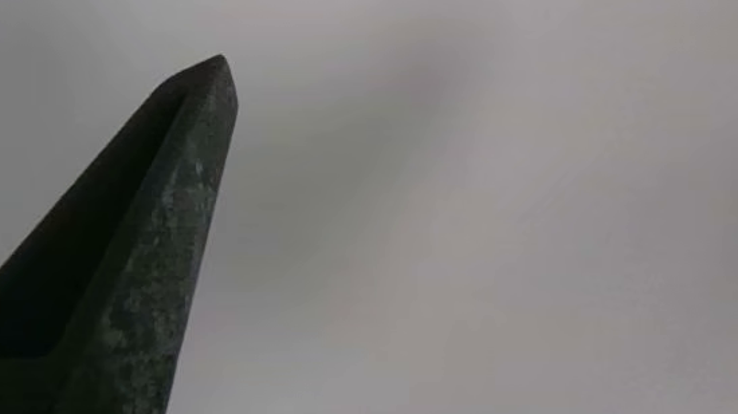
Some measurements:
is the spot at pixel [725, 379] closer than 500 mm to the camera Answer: Yes
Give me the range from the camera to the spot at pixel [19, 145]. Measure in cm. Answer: Around 25.8 cm.
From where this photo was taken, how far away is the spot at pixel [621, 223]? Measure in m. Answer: That's 0.237 m.
